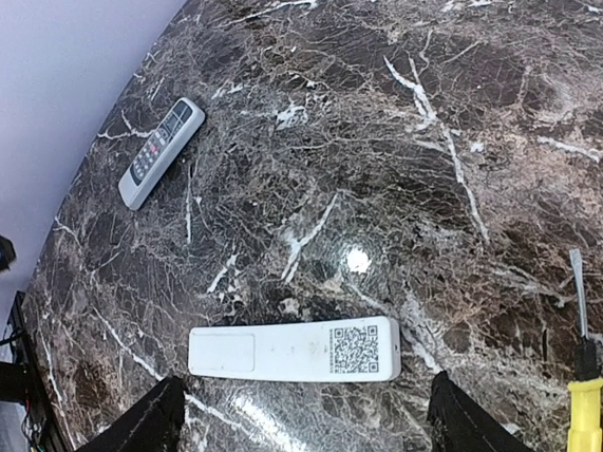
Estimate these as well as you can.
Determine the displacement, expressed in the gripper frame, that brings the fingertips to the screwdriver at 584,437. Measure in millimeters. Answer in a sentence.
To touch the screwdriver at 584,437, the robot must shift its gripper 133 mm to the right, 57 mm down and 4 mm back.
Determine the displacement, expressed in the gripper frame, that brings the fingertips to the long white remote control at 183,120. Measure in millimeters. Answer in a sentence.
To touch the long white remote control at 183,120, the robot must shift its gripper 130 mm to the left, 25 mm up and 301 mm forward.
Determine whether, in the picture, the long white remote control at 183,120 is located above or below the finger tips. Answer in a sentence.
In the picture, the long white remote control at 183,120 is above the finger tips.
